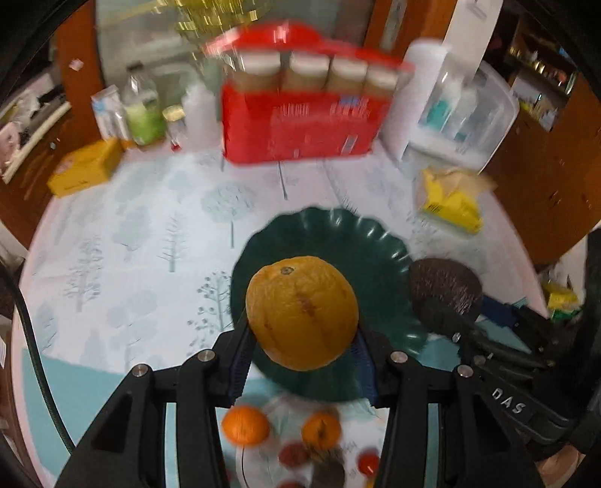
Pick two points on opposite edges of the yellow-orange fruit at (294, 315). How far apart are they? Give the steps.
True span: about 4.3 cm
Opposite edges: (253, 332), (354, 293)
Span in pixels = sqrt((354 - 253)^2 + (332 - 293)^2) = 108 px
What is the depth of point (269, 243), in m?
0.271
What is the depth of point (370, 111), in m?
0.310
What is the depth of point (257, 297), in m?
0.083
